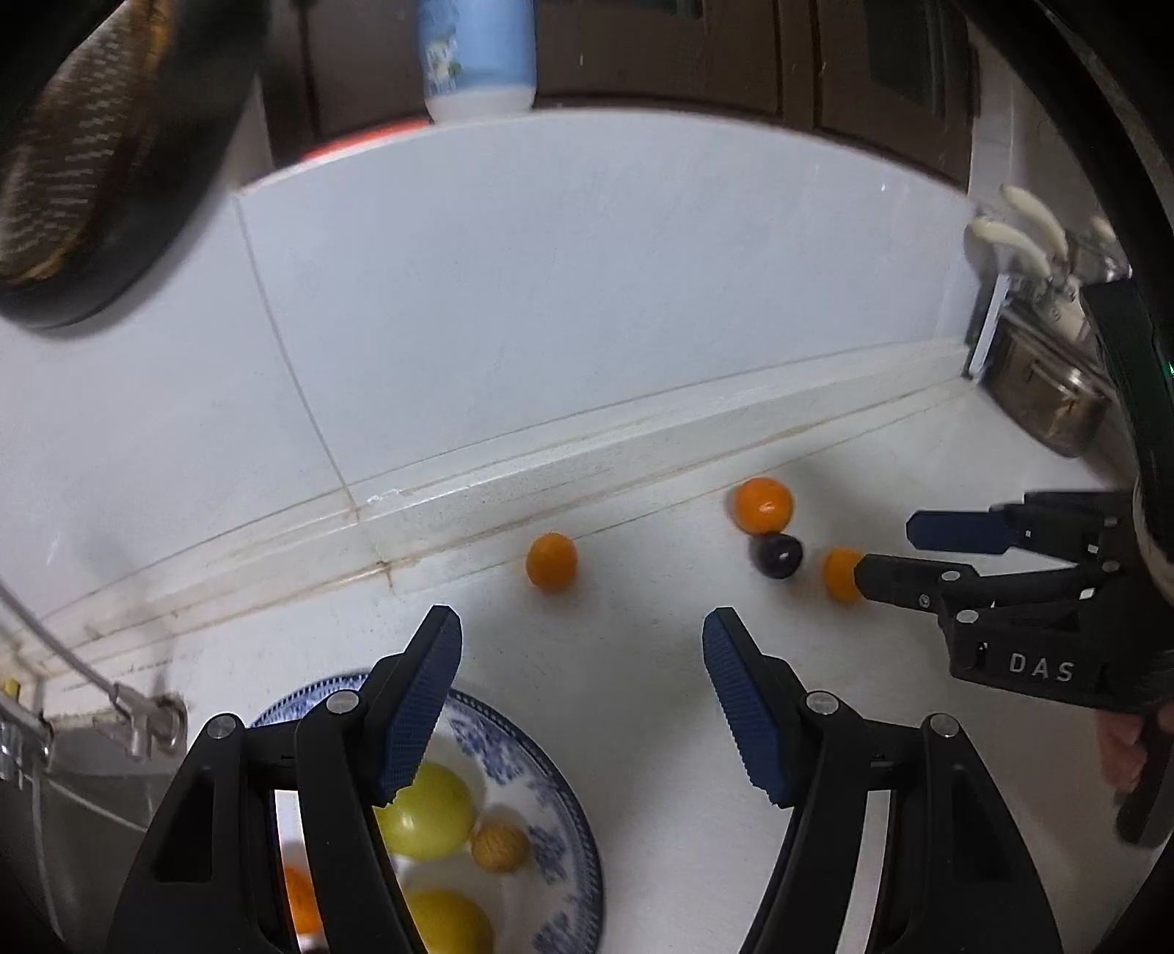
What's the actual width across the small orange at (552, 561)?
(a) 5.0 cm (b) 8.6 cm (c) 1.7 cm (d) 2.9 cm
d

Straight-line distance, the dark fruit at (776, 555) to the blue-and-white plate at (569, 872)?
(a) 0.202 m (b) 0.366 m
a

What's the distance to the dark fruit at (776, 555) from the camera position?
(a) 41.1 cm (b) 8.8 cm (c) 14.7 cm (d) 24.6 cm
d

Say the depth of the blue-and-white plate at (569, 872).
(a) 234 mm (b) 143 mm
b

